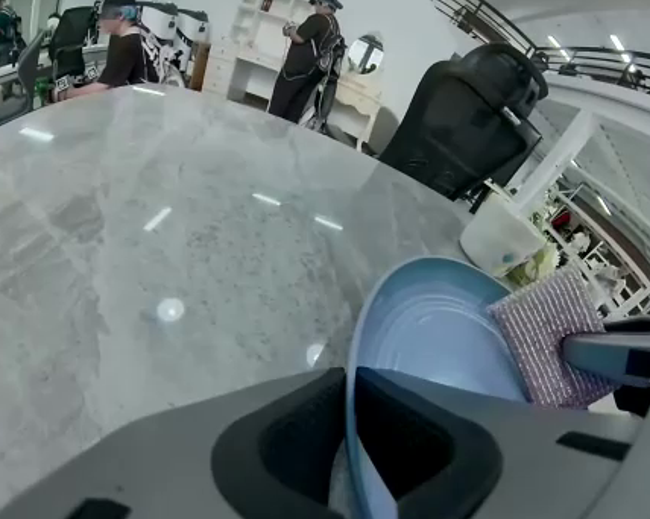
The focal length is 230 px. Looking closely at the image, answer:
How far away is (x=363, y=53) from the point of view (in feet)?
7.785

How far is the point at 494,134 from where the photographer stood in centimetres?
55.5

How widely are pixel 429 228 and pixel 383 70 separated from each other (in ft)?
11.018

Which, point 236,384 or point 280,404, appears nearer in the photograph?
point 280,404

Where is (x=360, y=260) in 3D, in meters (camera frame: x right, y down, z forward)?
(0.031, 0.001, 0.196)

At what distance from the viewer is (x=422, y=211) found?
13.25 inches

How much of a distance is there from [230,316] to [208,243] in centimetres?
5.7

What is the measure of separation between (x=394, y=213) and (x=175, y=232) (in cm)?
24.5

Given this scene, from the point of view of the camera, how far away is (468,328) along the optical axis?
17.3 cm

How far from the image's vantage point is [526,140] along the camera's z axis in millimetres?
557

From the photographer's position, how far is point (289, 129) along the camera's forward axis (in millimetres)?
371

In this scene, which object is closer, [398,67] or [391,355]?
[391,355]

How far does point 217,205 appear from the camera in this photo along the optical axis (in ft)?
0.579

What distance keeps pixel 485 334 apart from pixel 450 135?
645 millimetres

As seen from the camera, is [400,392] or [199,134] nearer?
[400,392]

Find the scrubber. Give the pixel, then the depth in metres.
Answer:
(553,337), 0.140 metres

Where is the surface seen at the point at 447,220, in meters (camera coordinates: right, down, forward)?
(0.208, -0.067, 0.355)

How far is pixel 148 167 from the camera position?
176mm
